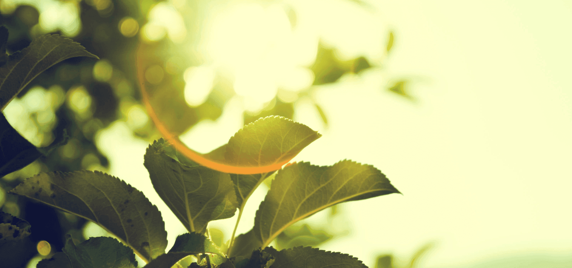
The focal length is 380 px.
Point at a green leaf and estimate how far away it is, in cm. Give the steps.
Pixel: (103, 205)
Edges: (29, 177), (166, 234)
Span in the image = √((166 - 29)² + (234 - 177)²) = 148 px
Actual span ≈ 6.3 cm
Depth = focal length · actual span / span in the image = 380 · 6.3 / 148 = 16.2 cm
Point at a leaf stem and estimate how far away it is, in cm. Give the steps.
Pixel: (242, 209)
Edges: (226, 254), (262, 173)
Span in the image = √((262 - 226)² + (254 - 173)²) = 89 px
Actual span ≈ 4.0 cm
Depth = focal length · actual span / span in the image = 380 · 4.0 / 89 = 17.1 cm
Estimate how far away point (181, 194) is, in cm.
16.5
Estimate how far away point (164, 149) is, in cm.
15.4
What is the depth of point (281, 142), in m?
0.164
